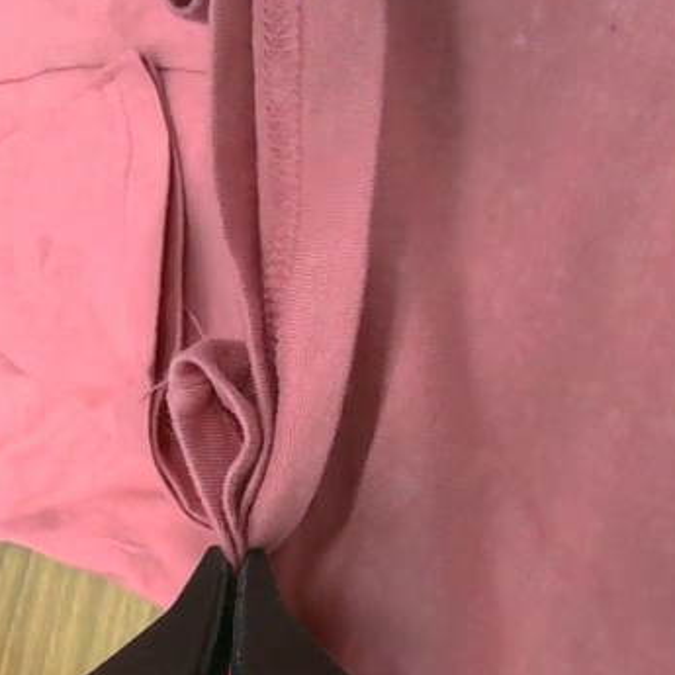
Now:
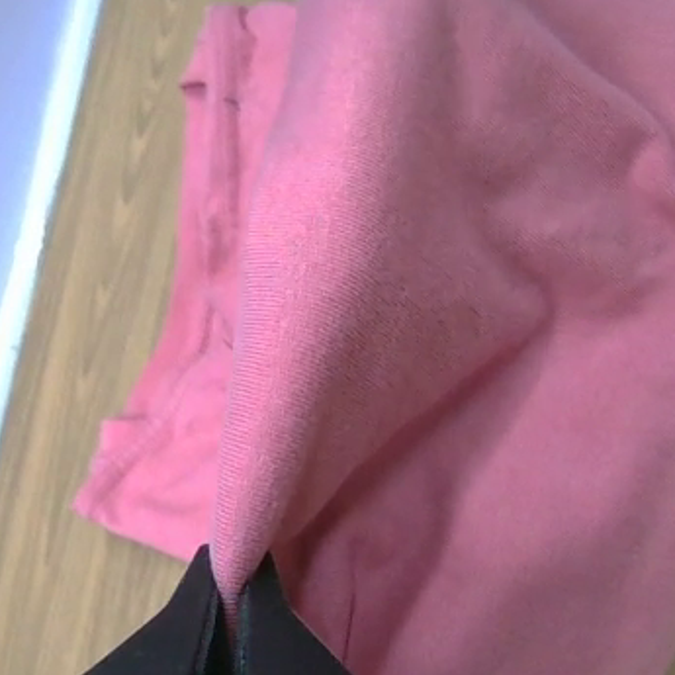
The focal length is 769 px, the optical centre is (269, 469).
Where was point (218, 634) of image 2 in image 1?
on the gripper
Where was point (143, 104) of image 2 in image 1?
out of view
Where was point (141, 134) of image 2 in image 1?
out of view
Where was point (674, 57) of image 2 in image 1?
out of view
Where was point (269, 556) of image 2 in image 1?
moved
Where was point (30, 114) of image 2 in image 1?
out of view
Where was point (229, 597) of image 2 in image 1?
on the gripper
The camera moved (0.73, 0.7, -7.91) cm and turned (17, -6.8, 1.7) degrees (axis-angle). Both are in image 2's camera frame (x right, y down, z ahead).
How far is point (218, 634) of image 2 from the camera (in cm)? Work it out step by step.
Match in image 1: it moves with the camera, so can't triangulate
Depth by eye ≈ 10.1 cm
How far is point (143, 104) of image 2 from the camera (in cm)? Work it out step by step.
Match in image 1: out of view, so can't triangulate
Depth by eye ≈ 39.3 cm
